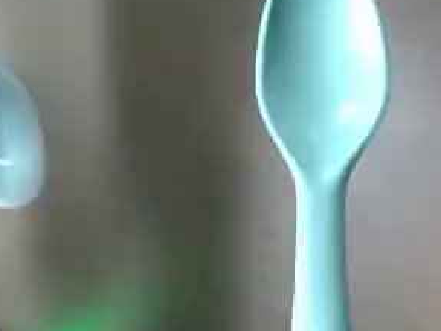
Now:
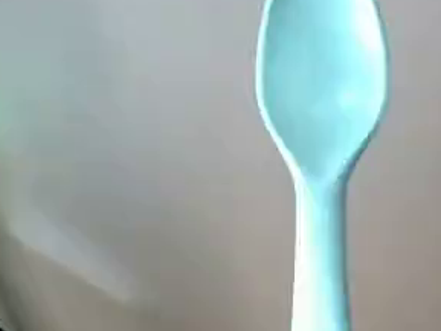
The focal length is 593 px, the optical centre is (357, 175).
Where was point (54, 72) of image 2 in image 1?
[376, 269]
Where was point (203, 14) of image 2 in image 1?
out of view
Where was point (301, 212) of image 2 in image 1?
moved
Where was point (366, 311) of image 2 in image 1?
out of view
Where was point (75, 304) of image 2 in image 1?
out of view
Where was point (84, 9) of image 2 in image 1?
out of view
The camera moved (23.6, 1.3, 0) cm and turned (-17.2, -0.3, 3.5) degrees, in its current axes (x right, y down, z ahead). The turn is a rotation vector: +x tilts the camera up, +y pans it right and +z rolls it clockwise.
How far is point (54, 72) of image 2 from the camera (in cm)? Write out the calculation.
Same point in image 1: (376, 269)
Lens distortion: small
With the camera's turn undone = (376, 269) rotated by (17.2, 0.3, -3.5) degrees = (379, 88)
Shift in x = 379 - 54 = 325 px
Pixels from centre = 379 - 357 = 22 px
Depth = (focal length · move right - pixels from centre · move ahead) / shift = (593 · 23.6 - 22 · 0) / 325 = (13994.8 - 0) / 325 = 13994.8 / 325 = 43.1 cm
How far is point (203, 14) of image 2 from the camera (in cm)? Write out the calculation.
Same point in image 1: out of view, so can't triangulate
Depth by eye ≈ 32.2 cm
